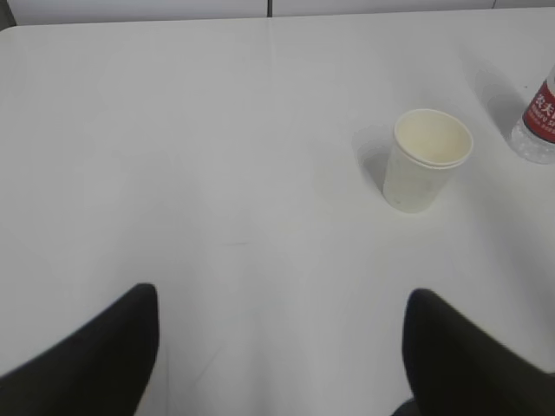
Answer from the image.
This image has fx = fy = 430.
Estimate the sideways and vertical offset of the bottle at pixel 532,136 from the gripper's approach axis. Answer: Right 27.1cm; down 3.6cm.
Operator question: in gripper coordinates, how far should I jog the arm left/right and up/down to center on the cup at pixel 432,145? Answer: Right 14.0cm; down 2.8cm.
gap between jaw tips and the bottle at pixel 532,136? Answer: 44.9cm.
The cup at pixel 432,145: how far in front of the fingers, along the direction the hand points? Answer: 29.0cm.
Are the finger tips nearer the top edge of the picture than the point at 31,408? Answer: Yes.
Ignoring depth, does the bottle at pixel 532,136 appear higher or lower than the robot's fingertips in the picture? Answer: Higher.
